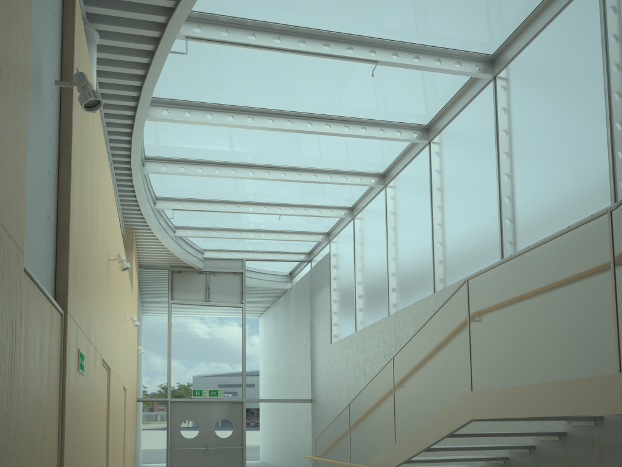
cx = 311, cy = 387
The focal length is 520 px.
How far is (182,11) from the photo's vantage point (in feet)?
16.1

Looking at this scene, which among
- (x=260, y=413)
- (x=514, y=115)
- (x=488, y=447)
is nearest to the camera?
(x=488, y=447)

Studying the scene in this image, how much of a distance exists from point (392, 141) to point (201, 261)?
6.80 m

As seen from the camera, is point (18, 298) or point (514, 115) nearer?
point (18, 298)

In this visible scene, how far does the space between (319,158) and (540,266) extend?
21.5 feet

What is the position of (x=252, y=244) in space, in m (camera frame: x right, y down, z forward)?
(-1.57, -3.86, 13.83)

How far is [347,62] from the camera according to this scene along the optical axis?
6632 mm

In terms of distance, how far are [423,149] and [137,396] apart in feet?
29.4

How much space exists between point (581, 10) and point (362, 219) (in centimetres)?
603

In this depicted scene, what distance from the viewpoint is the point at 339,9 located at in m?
5.72

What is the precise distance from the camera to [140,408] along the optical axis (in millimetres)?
13321

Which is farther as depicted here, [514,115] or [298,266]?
[298,266]

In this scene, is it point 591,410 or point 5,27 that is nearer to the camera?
point 5,27

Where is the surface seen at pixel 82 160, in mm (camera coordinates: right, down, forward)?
(-1574, -1567, 3551)

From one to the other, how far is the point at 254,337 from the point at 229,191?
4.71 metres

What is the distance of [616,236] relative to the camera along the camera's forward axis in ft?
10.2

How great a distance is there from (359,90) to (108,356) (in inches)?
200

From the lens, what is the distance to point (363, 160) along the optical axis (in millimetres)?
9420

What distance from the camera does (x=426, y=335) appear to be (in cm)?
529

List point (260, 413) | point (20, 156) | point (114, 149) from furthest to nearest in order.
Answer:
point (260, 413) > point (114, 149) > point (20, 156)

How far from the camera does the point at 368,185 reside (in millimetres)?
9992

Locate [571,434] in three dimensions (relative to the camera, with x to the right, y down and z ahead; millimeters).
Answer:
(2742, 488, 5437)

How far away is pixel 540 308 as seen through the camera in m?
3.72
